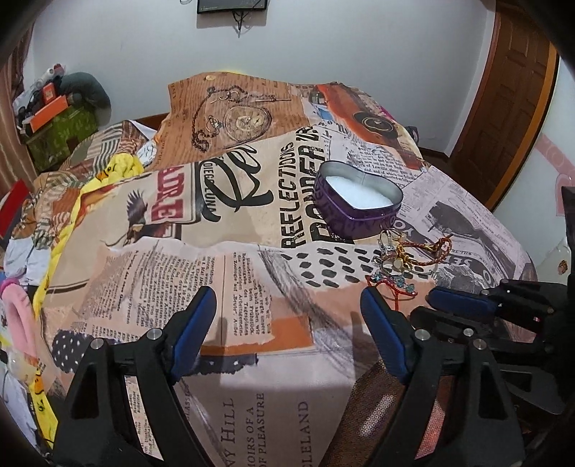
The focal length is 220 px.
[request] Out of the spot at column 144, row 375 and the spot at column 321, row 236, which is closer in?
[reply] The spot at column 144, row 375 sits closer.
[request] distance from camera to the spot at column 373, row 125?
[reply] Somewhere near 626mm.
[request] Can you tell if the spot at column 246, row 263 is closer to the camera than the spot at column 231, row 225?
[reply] yes
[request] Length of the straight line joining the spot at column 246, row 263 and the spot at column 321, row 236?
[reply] Just about 72mm.
